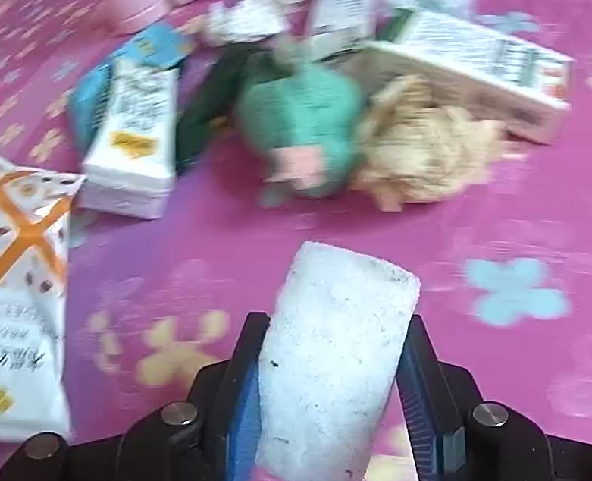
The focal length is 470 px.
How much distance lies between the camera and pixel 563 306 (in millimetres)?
166

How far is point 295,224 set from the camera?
0.760 ft

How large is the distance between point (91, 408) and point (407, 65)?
0.763 feet

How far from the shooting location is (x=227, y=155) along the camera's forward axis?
0.277 m

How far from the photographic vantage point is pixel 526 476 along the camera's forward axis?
0.192 ft

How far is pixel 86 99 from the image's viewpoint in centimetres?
33.2

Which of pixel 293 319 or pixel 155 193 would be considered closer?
pixel 293 319

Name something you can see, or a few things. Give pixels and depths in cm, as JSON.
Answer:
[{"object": "white foam block", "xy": [333, 350], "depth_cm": 9.3}, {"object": "green crumpled bag", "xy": [302, 123], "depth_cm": 21.5}]

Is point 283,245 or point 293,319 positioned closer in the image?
point 293,319

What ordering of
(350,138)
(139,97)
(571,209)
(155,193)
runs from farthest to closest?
(139,97)
(155,193)
(350,138)
(571,209)

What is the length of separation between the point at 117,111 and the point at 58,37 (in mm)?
410

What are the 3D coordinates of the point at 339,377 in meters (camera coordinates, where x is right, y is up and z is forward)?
(0.008, -0.028, 0.092)

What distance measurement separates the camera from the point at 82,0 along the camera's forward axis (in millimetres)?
625

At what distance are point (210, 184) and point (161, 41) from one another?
18.2cm

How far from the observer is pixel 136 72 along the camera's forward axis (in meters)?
0.291

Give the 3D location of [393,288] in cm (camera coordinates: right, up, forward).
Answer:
(2.1, -1.0, 9.8)

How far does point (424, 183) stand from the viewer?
0.629 feet

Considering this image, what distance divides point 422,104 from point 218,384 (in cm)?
16.7
